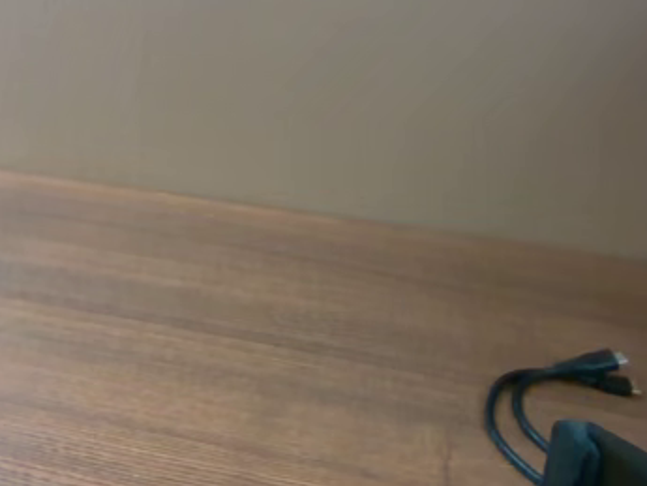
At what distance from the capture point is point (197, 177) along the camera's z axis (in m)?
0.635

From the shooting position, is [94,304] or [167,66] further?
[167,66]

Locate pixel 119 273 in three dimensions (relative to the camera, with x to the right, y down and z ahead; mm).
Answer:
(-167, 25, 484)

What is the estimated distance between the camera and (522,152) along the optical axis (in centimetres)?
60.7

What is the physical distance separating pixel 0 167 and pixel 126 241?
0.226m

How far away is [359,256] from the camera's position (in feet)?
1.855

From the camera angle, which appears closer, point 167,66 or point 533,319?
point 533,319

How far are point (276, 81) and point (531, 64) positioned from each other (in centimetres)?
23.7

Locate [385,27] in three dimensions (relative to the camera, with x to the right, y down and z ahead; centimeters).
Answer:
(5.6, -19.9, 56.2)

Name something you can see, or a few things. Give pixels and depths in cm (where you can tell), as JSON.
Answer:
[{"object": "plug-ended cord", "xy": [591, 364]}, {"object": "plain wall", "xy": [274, 42], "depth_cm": 57.2}]

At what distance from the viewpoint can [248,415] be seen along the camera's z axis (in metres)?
0.364

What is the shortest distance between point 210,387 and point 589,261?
1.371 feet

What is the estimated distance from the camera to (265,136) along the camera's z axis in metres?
0.613

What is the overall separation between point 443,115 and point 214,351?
0.329 m

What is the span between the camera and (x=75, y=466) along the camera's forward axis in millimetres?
310

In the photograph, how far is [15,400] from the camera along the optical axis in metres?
0.344

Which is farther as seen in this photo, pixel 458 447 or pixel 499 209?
pixel 499 209

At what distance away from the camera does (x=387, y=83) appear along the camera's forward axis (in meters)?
0.584
